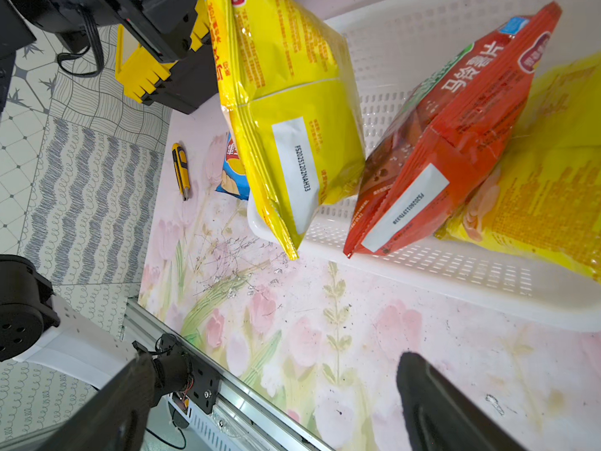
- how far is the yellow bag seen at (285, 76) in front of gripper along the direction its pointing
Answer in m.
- Approx. 0.116 m.
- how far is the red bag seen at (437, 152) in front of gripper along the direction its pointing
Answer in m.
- Approx. 0.114 m.
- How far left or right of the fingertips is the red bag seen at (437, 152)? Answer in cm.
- It's 10.3 cm right.
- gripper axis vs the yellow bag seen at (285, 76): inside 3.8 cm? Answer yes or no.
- No.
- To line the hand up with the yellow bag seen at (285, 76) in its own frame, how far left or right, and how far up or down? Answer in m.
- It's 0.006 m right and 0.079 m up in the gripper's frame.
